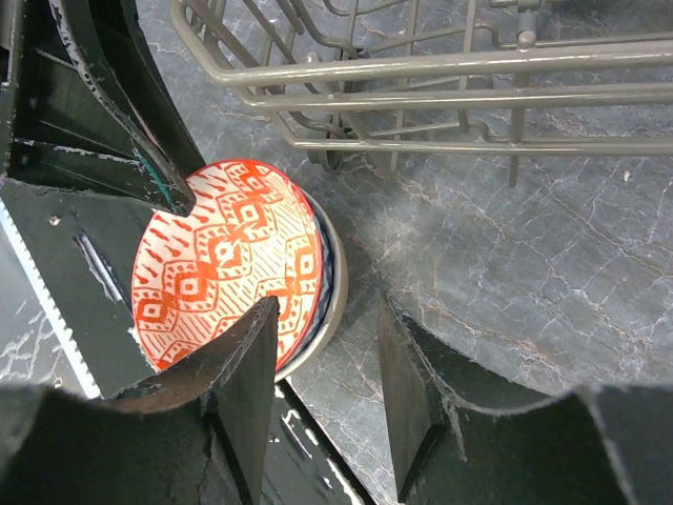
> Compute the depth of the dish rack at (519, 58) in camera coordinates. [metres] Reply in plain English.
The dish rack at (519, 58) sits about 0.124m away.
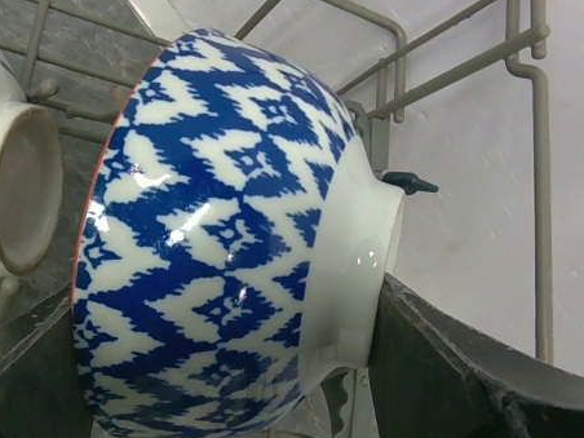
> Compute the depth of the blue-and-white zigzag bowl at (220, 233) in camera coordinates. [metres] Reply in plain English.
The blue-and-white zigzag bowl at (220, 233) sits about 0.102m away.
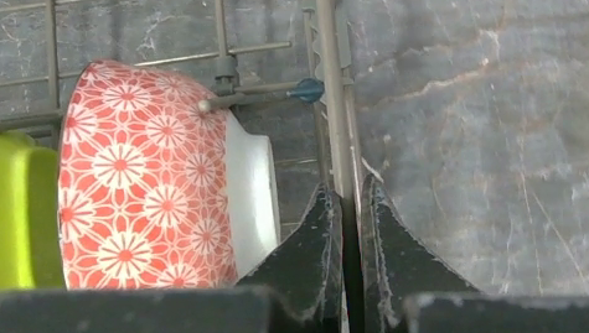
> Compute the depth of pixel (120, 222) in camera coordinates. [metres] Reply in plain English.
Pixel (120, 222) sits about 0.165m away.
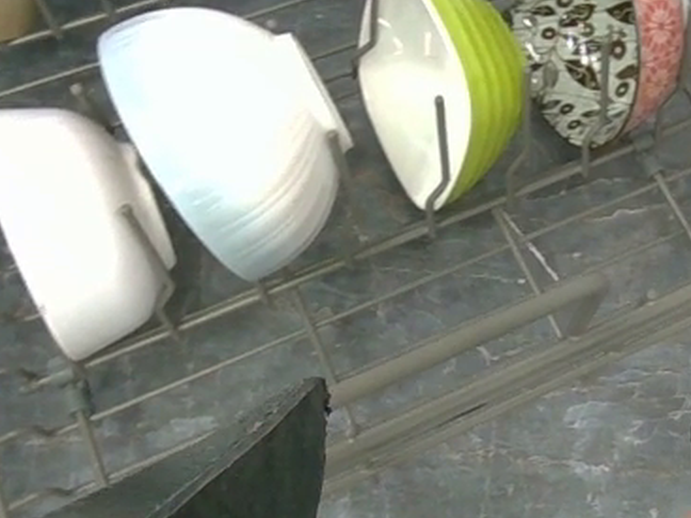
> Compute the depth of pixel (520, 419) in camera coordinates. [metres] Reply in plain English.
Pixel (520, 419) sits about 0.402m away.
